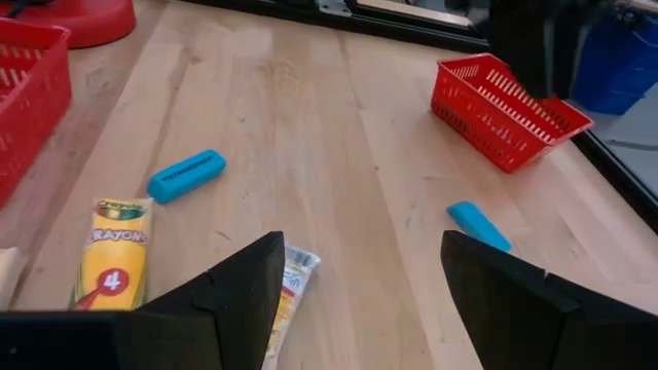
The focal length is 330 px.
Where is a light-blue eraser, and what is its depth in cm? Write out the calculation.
Location: (179, 179)
Endpoints: (150, 193), (222, 157)
Span in the image = sqrt((222 - 150)^2 + (193 - 157)^2) = 80 px
Real span ≈ 5.8 cm
Depth = focal length * real span / span in the image = 330 * 5.8 / 80 = 23.9 cm
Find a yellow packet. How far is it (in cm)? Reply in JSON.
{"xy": [110, 283], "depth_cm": 17.3}
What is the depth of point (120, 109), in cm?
29.2
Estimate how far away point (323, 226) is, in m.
0.256
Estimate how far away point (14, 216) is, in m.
0.207
